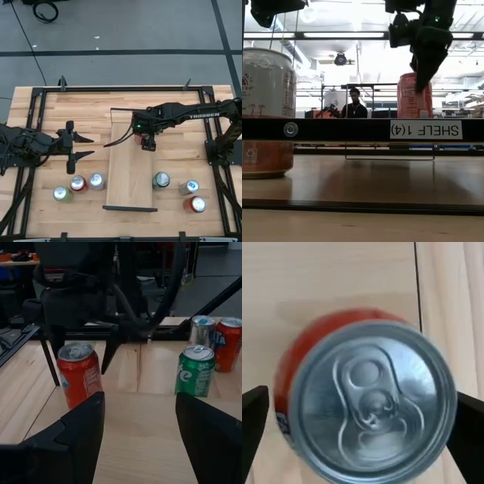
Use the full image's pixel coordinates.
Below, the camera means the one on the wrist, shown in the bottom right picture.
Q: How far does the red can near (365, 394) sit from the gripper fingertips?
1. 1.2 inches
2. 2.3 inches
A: 1
